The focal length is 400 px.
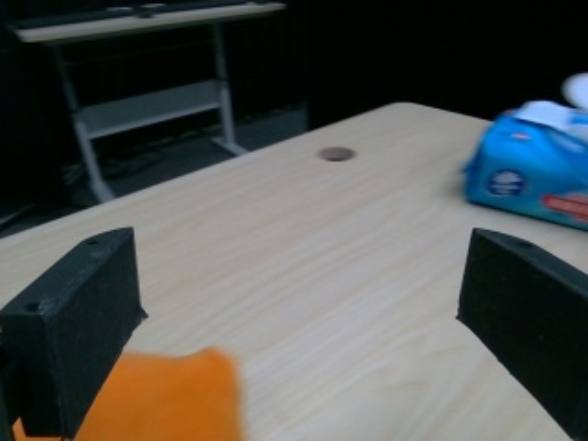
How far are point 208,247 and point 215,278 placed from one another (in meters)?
0.047

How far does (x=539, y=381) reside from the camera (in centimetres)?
8.1

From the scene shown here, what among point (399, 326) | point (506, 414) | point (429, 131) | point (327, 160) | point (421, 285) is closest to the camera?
point (506, 414)

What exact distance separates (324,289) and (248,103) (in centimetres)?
217.7

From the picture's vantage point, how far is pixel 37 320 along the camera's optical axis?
0.191 ft

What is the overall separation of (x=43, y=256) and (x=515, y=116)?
0.477 metres

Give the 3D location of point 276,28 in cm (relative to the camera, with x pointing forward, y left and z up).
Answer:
(217.4, 9.8, 105.0)

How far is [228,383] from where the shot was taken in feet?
0.809

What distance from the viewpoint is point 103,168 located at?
205.2 cm

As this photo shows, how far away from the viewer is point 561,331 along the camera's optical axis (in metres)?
0.075

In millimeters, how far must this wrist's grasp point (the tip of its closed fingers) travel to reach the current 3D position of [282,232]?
271

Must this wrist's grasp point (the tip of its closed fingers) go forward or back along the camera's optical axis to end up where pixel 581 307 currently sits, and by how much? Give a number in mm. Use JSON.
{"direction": "back", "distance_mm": 43}

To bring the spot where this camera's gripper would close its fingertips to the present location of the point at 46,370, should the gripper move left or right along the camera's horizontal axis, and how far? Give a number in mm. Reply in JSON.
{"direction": "left", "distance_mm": 41}

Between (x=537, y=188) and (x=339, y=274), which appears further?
(x=537, y=188)

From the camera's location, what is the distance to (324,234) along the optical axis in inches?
15.01

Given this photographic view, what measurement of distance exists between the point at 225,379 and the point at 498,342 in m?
0.195

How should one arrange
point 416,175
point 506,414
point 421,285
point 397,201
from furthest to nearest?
point 416,175
point 397,201
point 421,285
point 506,414

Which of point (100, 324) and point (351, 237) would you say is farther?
point (351, 237)

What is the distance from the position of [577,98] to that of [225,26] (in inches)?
75.88

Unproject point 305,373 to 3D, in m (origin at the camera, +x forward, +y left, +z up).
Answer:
(0.254, -0.007, -0.097)

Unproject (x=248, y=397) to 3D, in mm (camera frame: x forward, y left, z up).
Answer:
(240, 28, -108)

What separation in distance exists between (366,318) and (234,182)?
0.820ft

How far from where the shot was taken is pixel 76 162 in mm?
1909

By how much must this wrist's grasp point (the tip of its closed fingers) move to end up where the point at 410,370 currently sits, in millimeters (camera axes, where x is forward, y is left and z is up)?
(142, -72, -86)

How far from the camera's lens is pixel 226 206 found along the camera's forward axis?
0.429 meters

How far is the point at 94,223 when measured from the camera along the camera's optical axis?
1.339 feet

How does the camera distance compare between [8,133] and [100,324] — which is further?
[8,133]
